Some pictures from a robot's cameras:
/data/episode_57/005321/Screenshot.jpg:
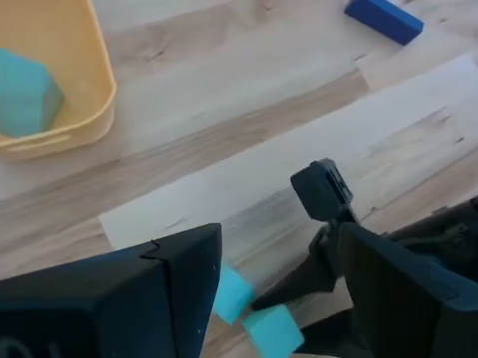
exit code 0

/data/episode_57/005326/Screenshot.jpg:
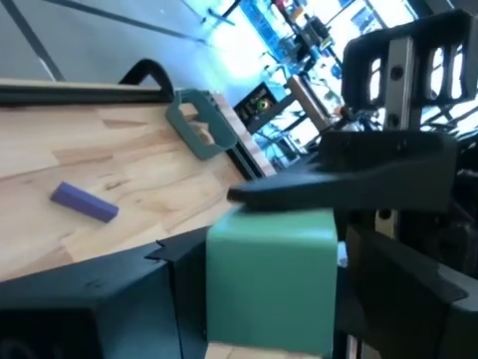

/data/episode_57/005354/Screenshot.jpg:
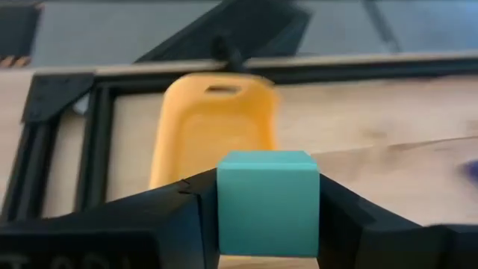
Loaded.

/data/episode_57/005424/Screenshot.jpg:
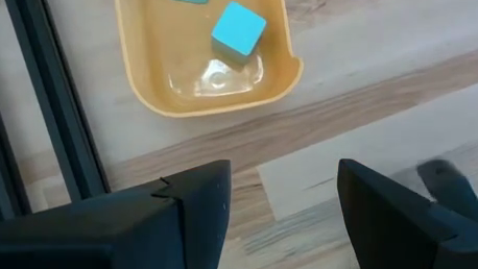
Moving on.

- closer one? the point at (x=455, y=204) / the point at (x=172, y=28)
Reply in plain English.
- In the depth comparison of the point at (x=455, y=204) and the point at (x=172, y=28), the closer one is the point at (x=455, y=204).
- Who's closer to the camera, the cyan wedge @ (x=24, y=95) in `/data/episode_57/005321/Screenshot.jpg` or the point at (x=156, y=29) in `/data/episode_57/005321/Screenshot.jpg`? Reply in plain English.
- Looking at the cyan wedge @ (x=24, y=95) in `/data/episode_57/005321/Screenshot.jpg` and the point at (x=156, y=29) in `/data/episode_57/005321/Screenshot.jpg`, what sits nearer the lens is the cyan wedge @ (x=24, y=95) in `/data/episode_57/005321/Screenshot.jpg`.
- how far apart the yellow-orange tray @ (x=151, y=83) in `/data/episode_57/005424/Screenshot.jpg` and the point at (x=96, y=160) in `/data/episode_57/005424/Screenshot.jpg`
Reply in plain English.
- The yellow-orange tray @ (x=151, y=83) in `/data/episode_57/005424/Screenshot.jpg` and the point at (x=96, y=160) in `/data/episode_57/005424/Screenshot.jpg` sit about 6.6 centimeters from each other.
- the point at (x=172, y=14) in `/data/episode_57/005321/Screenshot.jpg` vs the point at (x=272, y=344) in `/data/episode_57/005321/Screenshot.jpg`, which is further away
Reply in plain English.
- Between the point at (x=172, y=14) in `/data/episode_57/005321/Screenshot.jpg` and the point at (x=272, y=344) in `/data/episode_57/005321/Screenshot.jpg`, the greater distance from the camera belongs to the point at (x=172, y=14) in `/data/episode_57/005321/Screenshot.jpg`.
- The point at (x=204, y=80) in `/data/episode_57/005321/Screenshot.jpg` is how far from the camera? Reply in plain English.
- From the lens, the point at (x=204, y=80) in `/data/episode_57/005321/Screenshot.jpg` is about 27.2 centimeters away.
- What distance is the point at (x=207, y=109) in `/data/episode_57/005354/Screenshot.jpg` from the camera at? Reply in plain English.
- The z-distance from the camera to the point at (x=207, y=109) in `/data/episode_57/005354/Screenshot.jpg` is 26.1 centimeters.
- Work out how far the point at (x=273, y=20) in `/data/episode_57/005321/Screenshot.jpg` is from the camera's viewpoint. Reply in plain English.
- The point at (x=273, y=20) in `/data/episode_57/005321/Screenshot.jpg` is at a depth of 30.1 centimeters.
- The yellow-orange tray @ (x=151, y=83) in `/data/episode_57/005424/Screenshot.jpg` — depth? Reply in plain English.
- Seen from the camera, the yellow-orange tray @ (x=151, y=83) in `/data/episode_57/005424/Screenshot.jpg` lies at a depth of 23.5 centimeters.
